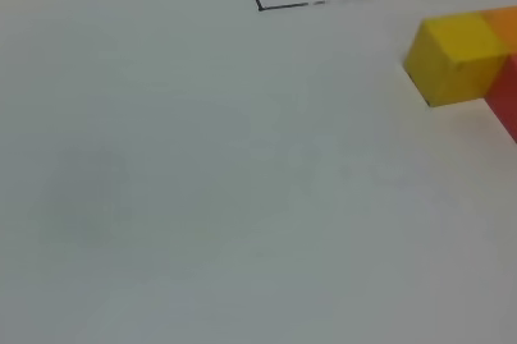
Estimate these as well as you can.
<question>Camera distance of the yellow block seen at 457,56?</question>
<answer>46.0 cm</answer>
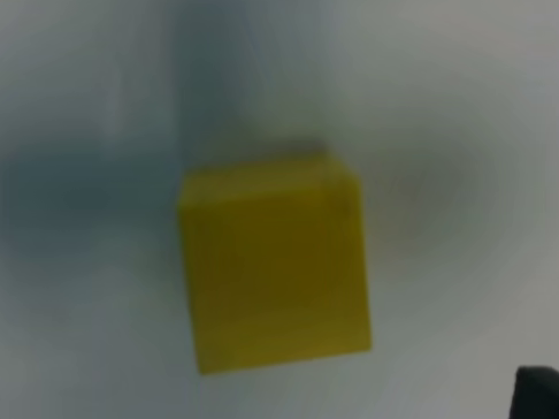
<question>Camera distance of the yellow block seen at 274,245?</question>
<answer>17.3 cm</answer>
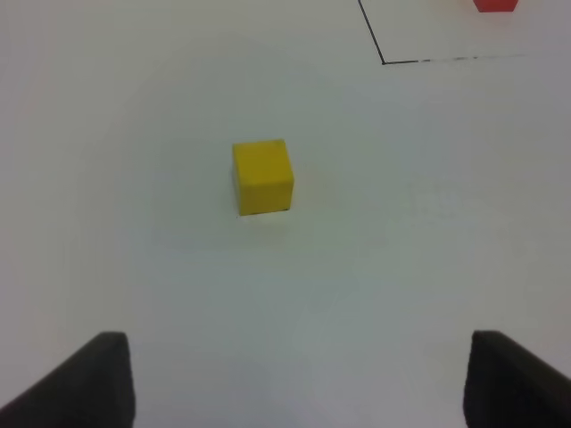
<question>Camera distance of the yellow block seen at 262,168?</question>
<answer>38.7 cm</answer>
